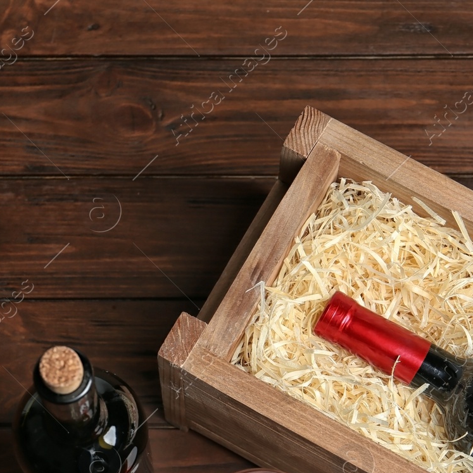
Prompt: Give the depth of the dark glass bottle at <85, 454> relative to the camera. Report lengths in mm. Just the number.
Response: 729

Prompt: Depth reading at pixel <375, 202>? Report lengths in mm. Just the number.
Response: 851

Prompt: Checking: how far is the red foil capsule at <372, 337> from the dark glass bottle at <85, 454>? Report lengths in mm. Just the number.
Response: 185

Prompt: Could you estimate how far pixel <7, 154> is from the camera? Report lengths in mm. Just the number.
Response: 979

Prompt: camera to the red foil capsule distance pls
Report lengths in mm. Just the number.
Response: 782

